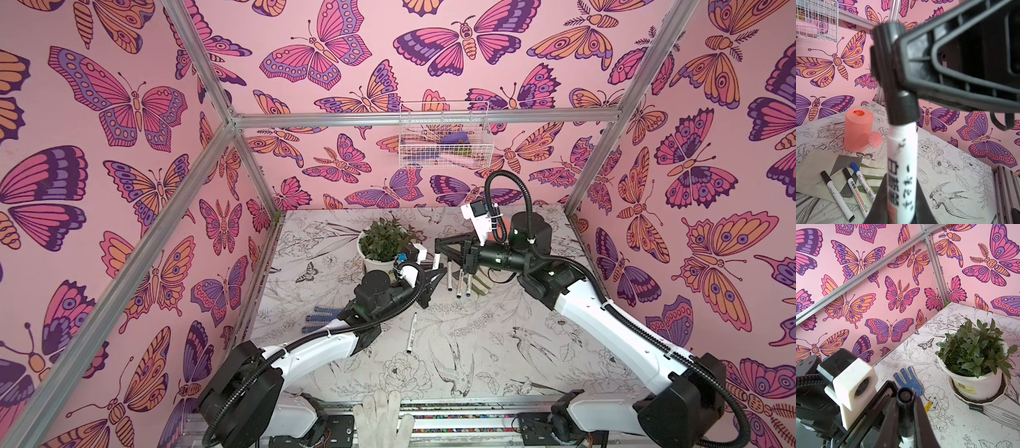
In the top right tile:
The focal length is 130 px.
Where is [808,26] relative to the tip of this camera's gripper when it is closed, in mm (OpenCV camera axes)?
(-204, -219, 156)

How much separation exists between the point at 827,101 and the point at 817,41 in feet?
0.751

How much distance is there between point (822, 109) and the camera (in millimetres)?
534

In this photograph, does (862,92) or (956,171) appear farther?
(862,92)

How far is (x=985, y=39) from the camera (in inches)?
2.84

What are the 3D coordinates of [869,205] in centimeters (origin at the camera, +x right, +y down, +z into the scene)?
(-9.9, 22.0, 31.6)

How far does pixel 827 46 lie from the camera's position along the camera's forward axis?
0.458 m

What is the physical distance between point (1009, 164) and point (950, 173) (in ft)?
1.004

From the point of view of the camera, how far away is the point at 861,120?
1.326ft

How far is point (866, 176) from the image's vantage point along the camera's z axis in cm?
36.8

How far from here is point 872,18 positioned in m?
0.575

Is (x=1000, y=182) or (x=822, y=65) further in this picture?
(x=1000, y=182)

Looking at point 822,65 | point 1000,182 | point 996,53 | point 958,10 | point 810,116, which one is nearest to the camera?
point 958,10

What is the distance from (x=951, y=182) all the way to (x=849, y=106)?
572mm

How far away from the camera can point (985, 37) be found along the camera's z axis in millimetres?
72

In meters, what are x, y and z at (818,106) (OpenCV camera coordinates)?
(-0.384, -0.023, 0.512)

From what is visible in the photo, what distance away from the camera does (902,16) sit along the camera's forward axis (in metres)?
0.648

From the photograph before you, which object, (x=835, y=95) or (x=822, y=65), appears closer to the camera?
(x=822, y=65)

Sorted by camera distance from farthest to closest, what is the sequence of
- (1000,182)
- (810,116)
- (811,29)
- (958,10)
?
1. (1000,182)
2. (810,116)
3. (811,29)
4. (958,10)

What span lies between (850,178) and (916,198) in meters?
0.339

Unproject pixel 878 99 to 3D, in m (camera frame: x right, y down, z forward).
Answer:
(-0.203, -0.079, 0.831)

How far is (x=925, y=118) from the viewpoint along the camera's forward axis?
733mm

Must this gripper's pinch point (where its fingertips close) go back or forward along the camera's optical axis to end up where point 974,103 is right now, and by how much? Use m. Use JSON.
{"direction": "back", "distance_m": 0.036}

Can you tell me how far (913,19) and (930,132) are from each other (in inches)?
22.26

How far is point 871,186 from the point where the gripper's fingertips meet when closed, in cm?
31.0

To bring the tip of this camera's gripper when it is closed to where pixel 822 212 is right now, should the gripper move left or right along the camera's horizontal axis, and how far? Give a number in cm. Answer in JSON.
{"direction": "left", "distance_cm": 18.6}

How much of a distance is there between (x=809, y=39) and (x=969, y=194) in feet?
2.379
